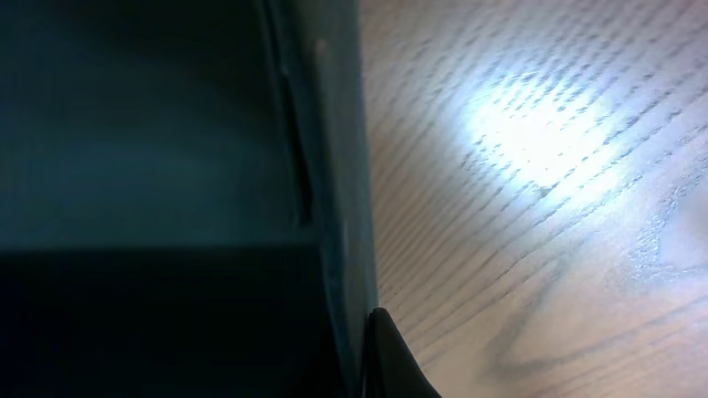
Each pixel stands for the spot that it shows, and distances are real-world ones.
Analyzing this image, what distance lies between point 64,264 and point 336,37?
17.7 centimetres

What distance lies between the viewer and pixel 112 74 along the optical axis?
0.12m

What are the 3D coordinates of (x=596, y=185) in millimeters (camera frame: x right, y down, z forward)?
(86, -5, 128)

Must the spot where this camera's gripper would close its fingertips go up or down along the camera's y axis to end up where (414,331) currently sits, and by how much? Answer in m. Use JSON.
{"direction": "down", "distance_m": 0.035}

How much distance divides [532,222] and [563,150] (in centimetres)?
3.2

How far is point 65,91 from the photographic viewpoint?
123 mm

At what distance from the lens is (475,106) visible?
0.372 feet

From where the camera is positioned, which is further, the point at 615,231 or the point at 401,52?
the point at 615,231

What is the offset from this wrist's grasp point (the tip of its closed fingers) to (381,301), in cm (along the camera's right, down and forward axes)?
(1.3, 1.5, 7.7)

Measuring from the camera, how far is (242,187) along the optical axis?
0.478ft

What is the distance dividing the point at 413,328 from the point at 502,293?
0.161 ft

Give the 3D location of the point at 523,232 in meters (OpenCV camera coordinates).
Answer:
(0.067, 0.013, 0.143)

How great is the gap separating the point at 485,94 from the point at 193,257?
0.476 ft

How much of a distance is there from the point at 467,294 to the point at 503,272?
2.0 centimetres

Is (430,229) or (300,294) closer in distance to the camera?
(430,229)

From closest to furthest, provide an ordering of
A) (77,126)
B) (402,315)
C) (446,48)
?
(446,48), (77,126), (402,315)

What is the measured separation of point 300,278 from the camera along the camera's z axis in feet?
0.58

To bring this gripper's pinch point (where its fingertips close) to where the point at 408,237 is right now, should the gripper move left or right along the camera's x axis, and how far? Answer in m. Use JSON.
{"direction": "right", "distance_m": 0.022}

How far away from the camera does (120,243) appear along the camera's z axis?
16.8 cm

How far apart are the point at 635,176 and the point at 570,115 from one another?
0.04m

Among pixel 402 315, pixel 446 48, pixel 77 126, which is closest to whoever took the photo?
pixel 446 48

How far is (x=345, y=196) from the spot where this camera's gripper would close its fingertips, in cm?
5.7

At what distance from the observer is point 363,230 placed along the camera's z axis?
0.489 ft

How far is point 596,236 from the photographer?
0.14 m

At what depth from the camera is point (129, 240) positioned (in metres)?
0.17

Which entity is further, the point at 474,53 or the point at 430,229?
the point at 430,229

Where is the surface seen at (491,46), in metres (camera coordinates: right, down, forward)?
(0.039, -0.044, 0.103)
